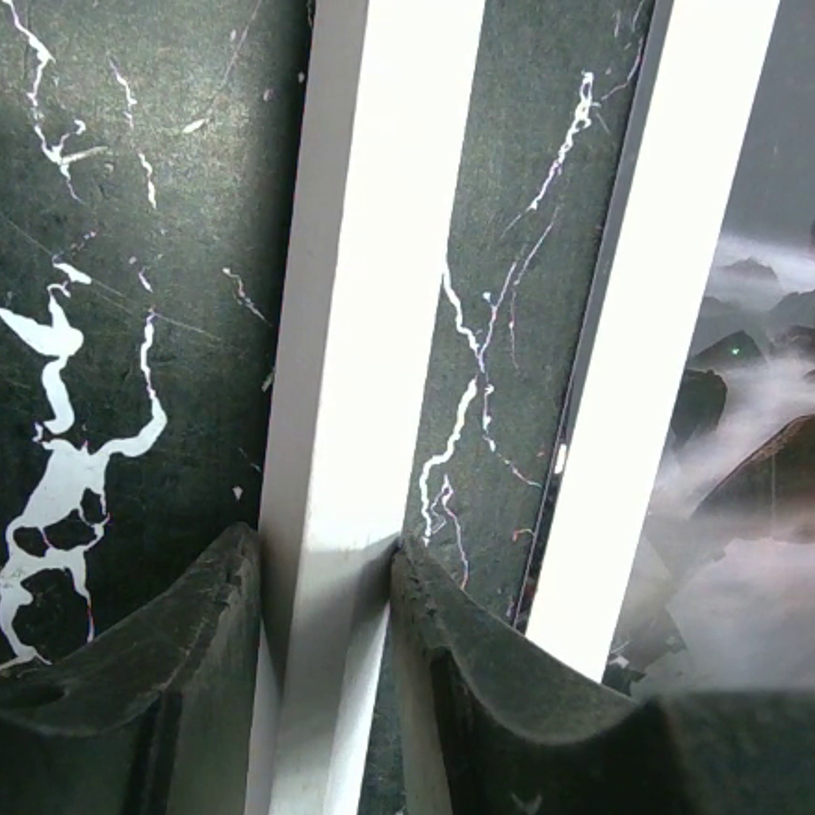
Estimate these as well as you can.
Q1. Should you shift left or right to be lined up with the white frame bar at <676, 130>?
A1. right

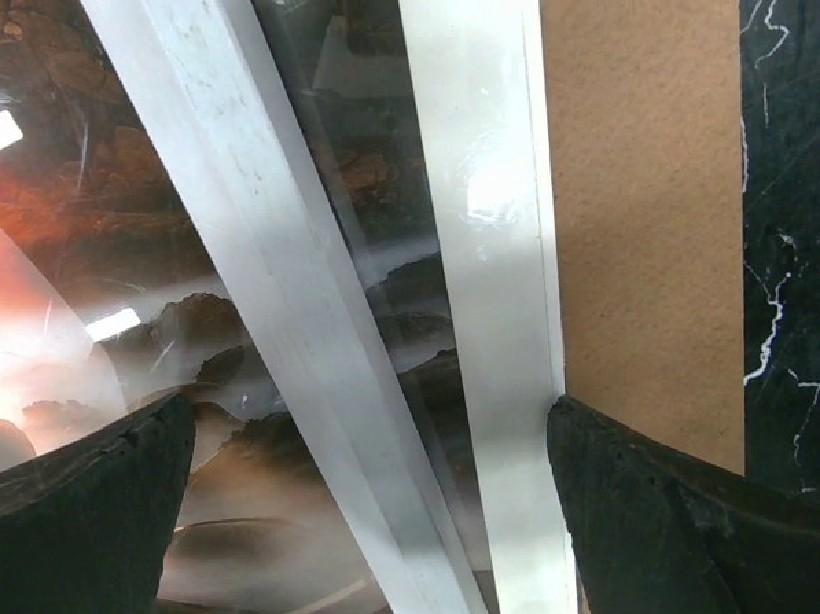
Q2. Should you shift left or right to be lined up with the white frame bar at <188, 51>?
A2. left

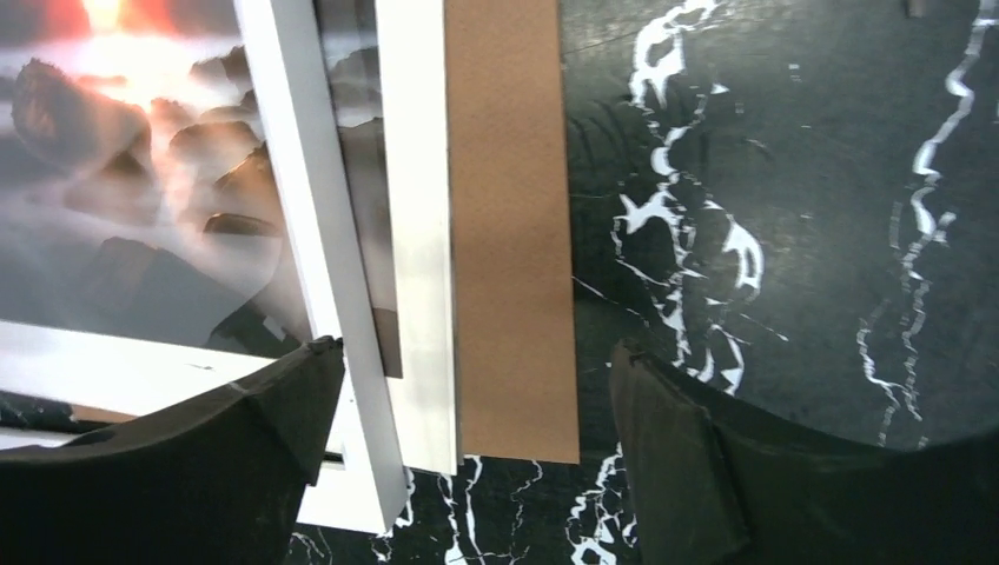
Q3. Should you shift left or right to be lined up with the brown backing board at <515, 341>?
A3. right

